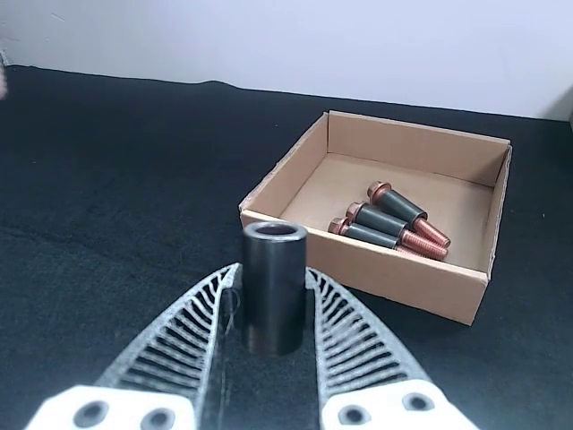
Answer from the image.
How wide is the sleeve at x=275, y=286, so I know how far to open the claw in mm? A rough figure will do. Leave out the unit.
19
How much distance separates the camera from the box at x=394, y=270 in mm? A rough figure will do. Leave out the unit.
249
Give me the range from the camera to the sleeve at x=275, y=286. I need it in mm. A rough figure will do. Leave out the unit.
114
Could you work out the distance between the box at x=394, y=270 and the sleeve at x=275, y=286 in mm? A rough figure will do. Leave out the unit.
153
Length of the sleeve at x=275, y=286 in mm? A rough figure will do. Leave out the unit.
39
